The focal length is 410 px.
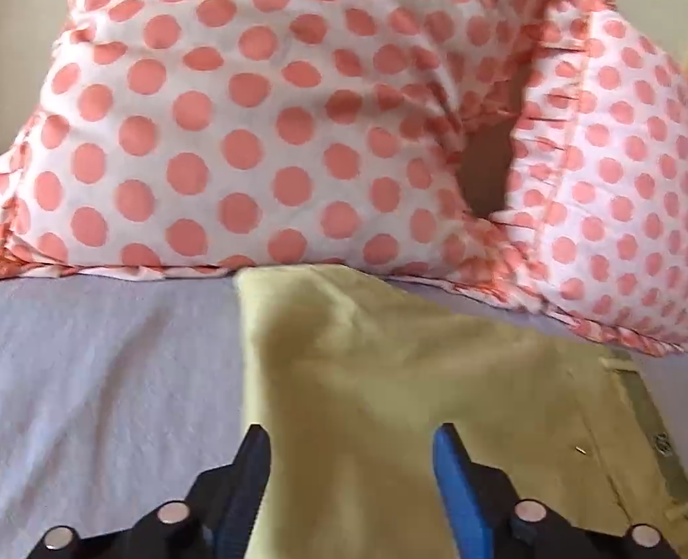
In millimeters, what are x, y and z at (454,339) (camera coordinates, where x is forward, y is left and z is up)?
(259, -72, -38)

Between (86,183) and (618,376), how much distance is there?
1.464 feet

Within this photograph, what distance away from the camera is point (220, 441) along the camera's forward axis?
19.1 cm

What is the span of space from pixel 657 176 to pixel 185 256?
0.46m

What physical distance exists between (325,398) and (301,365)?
0.069 feet

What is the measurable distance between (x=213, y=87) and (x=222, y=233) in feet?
0.34

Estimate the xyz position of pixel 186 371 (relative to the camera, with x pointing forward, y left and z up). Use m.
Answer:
(0.219, 0.092, -0.051)

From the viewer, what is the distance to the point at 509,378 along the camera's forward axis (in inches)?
9.51

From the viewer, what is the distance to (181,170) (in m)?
0.25

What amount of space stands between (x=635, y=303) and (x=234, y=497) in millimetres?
469

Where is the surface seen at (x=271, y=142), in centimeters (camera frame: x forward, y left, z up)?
(27.2, 5.0, 9.6)

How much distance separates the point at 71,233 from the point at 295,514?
23.5cm

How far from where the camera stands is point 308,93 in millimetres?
278

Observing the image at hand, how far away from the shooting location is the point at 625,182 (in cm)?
34.6

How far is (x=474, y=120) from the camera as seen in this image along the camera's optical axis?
0.41m

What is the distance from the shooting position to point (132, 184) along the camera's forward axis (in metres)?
0.24

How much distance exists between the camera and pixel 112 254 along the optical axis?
0.25 m

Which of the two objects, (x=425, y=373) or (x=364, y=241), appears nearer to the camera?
(x=425, y=373)

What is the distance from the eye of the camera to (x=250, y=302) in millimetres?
235

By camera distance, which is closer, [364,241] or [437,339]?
[437,339]

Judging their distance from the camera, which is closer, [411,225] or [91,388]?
[91,388]

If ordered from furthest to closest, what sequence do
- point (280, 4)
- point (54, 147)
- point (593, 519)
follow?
point (280, 4) → point (54, 147) → point (593, 519)

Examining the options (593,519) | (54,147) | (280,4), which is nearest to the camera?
(593,519)
